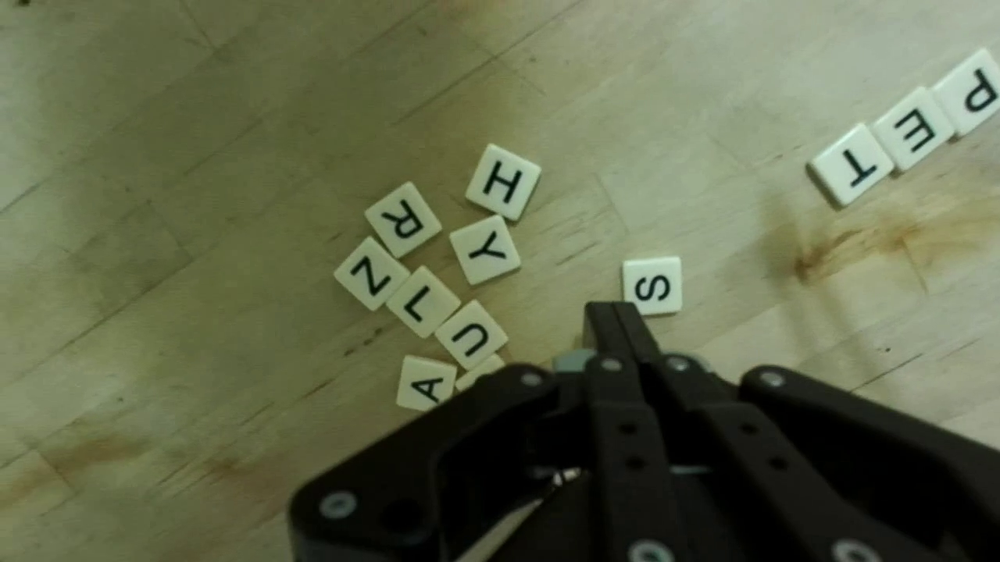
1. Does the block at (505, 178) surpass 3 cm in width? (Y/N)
N
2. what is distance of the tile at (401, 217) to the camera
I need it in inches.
7.3 in
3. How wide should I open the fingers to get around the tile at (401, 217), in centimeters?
1.9 cm
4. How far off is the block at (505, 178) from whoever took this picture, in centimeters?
18.1 cm
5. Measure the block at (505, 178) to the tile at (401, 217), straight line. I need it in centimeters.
3.6 cm
